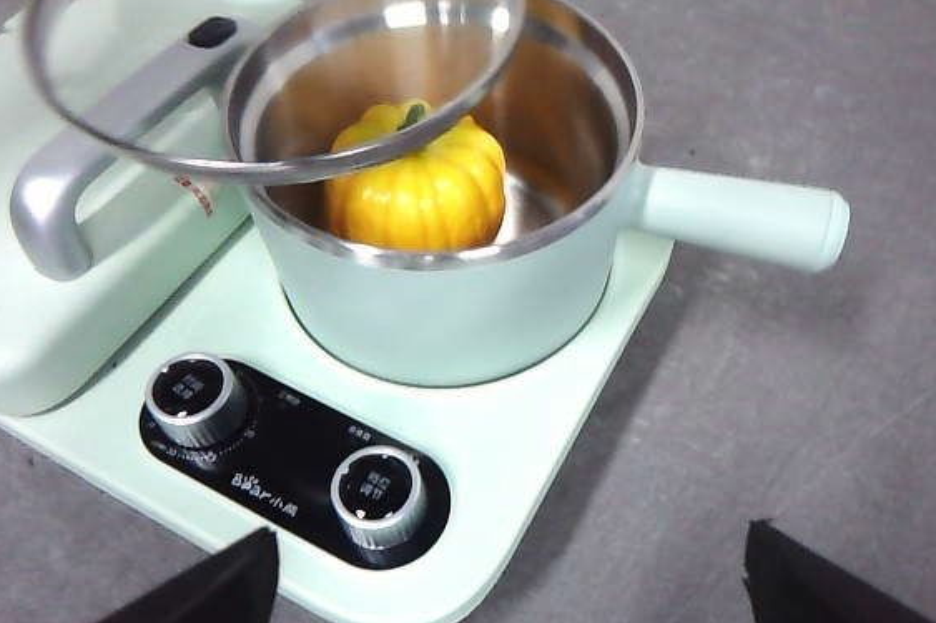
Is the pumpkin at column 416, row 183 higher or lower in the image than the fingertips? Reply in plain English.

The pumpkin at column 416, row 183 is higher in the image.

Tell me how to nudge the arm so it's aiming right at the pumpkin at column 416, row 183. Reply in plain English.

4.0 cm left and 3.1 cm up to line up with the pumpkin at column 416, row 183.

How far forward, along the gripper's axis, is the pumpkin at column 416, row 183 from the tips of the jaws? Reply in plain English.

Approx. 21.5 cm.

